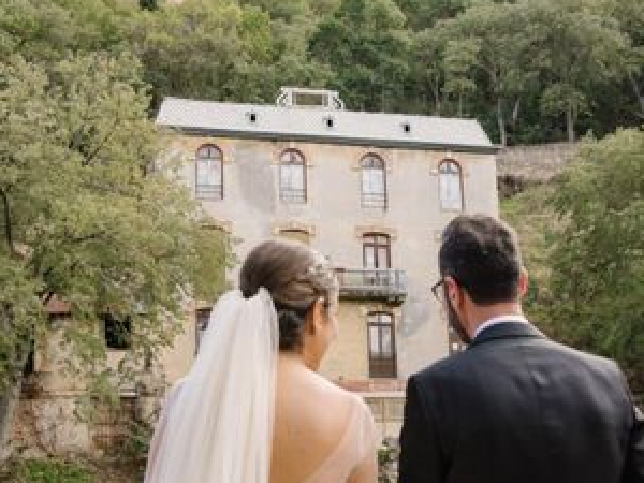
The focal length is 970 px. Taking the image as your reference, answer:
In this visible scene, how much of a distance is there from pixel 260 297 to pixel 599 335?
92.3ft

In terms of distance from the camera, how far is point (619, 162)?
30.3 metres

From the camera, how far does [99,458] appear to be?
25.9 meters

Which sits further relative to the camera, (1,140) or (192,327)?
(192,327)

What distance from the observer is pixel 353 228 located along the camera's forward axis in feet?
106

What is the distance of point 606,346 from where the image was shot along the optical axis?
2901cm

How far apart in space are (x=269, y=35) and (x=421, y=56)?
8503mm

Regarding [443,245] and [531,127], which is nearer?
[443,245]

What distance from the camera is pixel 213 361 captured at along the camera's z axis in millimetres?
3368

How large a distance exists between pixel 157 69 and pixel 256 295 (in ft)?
148

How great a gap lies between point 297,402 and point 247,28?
5080cm

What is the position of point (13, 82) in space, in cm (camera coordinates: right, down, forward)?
(-797, -413, 2557)

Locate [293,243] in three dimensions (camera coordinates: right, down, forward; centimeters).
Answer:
(-11, 1, 366)

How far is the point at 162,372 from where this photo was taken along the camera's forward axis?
28871 millimetres

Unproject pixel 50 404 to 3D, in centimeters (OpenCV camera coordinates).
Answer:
(-755, 455, 2751)

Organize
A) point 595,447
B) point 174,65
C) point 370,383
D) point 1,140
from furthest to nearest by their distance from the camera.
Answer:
point 174,65
point 370,383
point 1,140
point 595,447

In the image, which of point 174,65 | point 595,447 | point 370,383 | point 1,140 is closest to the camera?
point 595,447

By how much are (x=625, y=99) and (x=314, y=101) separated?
18.2 metres

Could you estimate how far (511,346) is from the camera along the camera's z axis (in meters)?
2.92

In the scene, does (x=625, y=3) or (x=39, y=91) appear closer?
(x=39, y=91)

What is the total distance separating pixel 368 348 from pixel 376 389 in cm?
164

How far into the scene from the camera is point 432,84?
5181 cm

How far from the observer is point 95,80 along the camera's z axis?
27.2 meters
